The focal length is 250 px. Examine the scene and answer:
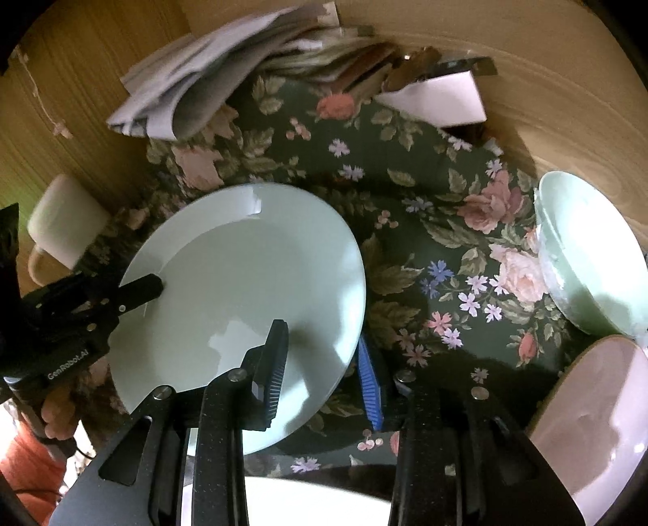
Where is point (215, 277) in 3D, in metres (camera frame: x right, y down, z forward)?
(-0.067, 0.006, 0.156)

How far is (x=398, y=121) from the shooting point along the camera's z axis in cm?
11.4

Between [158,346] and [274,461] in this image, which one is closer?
[274,461]

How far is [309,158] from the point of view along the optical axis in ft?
0.478

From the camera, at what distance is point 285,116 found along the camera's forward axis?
0.125 m

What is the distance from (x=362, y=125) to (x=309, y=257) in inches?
3.23

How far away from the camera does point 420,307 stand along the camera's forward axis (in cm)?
14.1

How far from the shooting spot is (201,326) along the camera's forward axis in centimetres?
14.4

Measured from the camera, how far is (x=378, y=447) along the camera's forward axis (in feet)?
0.355

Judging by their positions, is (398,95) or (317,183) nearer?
(398,95)

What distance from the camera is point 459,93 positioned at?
0.103 m

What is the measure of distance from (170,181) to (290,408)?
24.2cm

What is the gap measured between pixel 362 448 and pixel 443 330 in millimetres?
82

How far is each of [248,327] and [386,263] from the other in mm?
96

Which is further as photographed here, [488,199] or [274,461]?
[488,199]

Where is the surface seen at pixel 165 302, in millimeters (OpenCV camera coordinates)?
(-109, 25, 156)

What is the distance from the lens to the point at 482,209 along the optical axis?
14.9 cm

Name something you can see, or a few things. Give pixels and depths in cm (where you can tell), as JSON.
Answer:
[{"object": "pinkish plate", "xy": [595, 429]}, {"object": "white plate", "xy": [316, 501]}, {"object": "white mug", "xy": [65, 225]}, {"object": "white box", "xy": [438, 100], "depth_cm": 11.3}, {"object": "green bowl", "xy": [587, 259]}]
